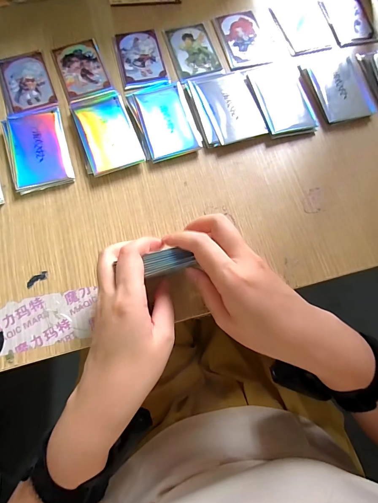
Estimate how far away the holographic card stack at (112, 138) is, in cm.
34.0
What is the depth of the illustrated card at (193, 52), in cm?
38.3
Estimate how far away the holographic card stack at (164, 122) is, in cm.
34.7
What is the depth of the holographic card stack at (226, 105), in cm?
35.4
